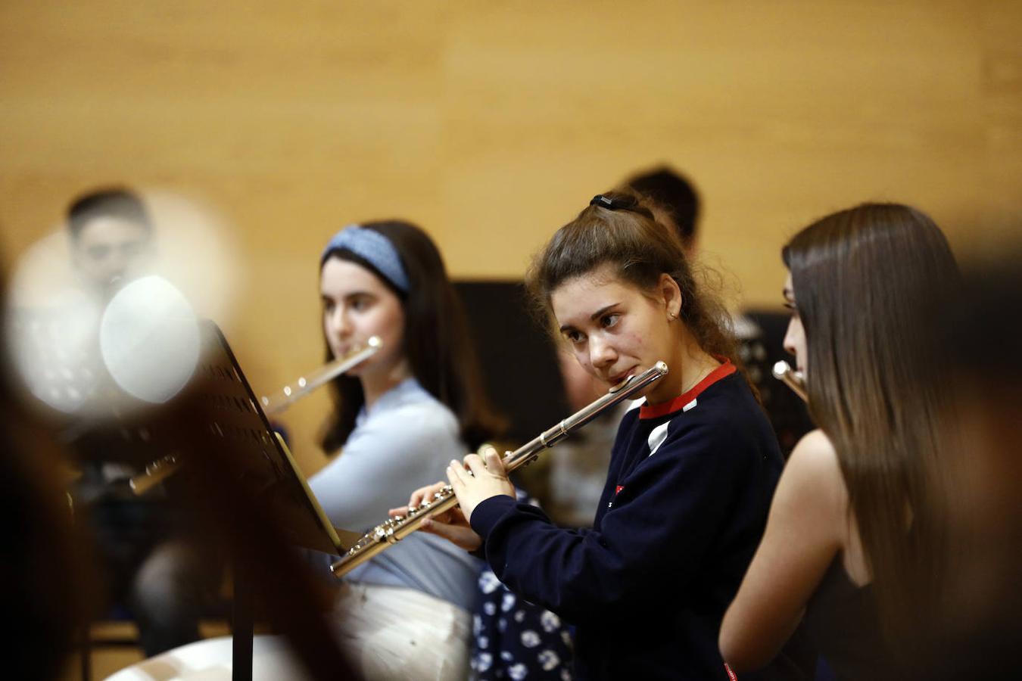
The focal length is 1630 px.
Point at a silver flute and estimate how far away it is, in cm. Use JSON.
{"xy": [511, 462], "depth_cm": 221.2}
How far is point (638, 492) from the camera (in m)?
2.070
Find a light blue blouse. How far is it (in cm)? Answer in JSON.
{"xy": [388, 482], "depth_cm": 263.7}
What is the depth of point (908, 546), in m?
1.820
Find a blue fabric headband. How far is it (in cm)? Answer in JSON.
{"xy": [371, 252], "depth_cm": 282.7}
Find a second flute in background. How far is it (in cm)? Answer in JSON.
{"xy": [319, 377], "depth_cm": 285.8}
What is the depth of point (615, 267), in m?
2.136
